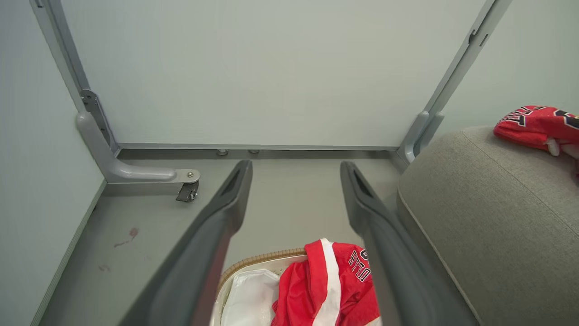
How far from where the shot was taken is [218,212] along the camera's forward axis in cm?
7.3

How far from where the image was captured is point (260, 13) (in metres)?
0.47

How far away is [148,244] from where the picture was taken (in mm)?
494

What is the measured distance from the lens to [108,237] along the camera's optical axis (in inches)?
19.20

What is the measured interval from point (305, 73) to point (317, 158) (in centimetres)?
34.7

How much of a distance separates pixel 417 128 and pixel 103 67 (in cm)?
92.8

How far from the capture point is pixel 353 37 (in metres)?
0.54

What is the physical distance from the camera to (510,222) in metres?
0.35

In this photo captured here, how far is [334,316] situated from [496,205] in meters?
0.34

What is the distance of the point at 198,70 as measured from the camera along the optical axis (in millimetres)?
519

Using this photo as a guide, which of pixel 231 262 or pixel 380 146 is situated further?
pixel 380 146

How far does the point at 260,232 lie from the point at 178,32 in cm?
50.1

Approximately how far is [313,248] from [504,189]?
35.0cm

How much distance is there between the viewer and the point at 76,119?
400 mm

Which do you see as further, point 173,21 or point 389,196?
point 389,196

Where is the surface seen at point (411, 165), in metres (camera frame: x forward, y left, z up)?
(0.577, -0.318, -0.029)

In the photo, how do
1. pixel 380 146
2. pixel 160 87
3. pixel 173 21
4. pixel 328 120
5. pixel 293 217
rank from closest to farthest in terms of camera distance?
pixel 173 21
pixel 160 87
pixel 293 217
pixel 328 120
pixel 380 146

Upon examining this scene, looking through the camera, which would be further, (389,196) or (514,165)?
(389,196)

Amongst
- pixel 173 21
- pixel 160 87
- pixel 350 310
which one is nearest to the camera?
pixel 350 310

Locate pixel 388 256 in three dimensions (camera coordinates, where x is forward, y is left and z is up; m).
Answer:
(0.064, -0.029, -0.030)

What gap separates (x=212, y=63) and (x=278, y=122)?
0.24 m

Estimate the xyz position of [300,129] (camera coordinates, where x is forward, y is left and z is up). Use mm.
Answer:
(698, -31, 82)

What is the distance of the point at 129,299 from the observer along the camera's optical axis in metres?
0.41
